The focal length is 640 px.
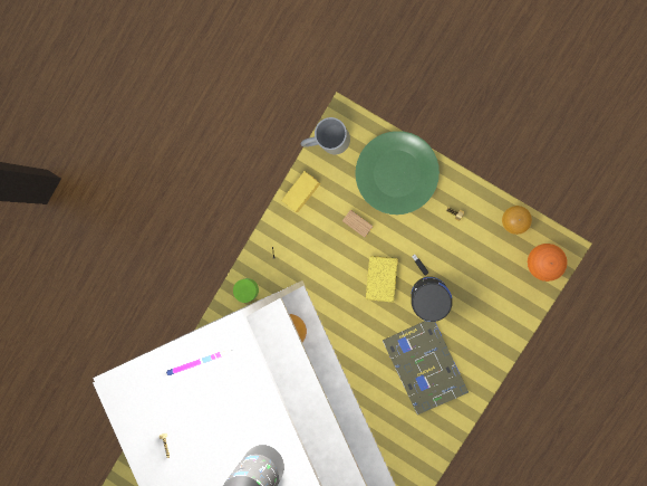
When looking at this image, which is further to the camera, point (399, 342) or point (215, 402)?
point (399, 342)

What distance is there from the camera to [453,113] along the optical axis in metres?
2.158

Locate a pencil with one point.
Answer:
[198,362]

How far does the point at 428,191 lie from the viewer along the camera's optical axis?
4.480ft

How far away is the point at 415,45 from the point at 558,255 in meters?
1.132

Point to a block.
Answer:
(300, 191)

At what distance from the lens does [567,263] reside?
4.276 ft

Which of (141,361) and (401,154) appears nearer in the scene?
(141,361)

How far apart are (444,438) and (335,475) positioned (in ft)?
1.117

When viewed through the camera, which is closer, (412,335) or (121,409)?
(121,409)

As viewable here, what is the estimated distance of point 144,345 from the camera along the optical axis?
2.318 metres

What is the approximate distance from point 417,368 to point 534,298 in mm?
288

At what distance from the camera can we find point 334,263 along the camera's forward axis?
1414 millimetres

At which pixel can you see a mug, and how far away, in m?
(329,136), 1.405 m

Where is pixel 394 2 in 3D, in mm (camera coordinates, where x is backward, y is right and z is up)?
(-2176, 240, 810)

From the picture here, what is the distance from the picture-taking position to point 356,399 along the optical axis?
1.410 m

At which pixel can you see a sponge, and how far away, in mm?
(382,278), 1368 mm

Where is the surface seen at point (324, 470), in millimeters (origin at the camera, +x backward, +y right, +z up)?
(-1152, 1, -407)

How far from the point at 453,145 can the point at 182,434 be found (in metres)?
1.520

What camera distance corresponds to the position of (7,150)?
2.371 meters

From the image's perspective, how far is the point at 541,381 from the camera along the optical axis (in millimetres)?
2139
